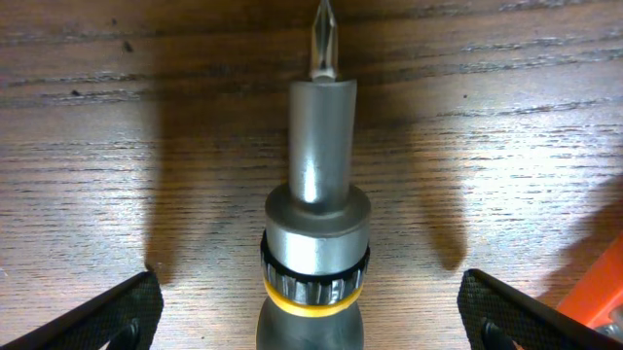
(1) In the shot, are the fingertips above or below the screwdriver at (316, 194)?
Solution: below
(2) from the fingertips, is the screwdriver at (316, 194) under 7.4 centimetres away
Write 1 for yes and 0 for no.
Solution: 1
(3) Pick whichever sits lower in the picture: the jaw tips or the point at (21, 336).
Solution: the point at (21, 336)
